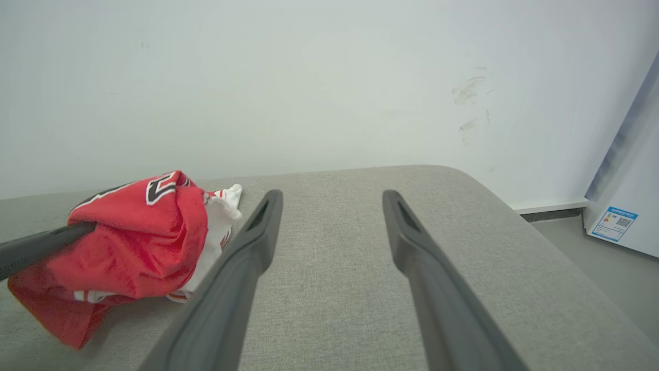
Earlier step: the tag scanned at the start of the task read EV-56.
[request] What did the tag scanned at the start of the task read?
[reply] EV-56
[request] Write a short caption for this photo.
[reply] A crumpled red and white garment lies on a grey table beside a pale wall.
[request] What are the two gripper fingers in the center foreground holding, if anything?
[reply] Nothing
[request] Which is the far one, the spot at (458,209) or the garment at (143,232)? Reply in plain English.
[reply] The spot at (458,209), by depth.
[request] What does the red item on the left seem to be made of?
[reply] Soft fabric
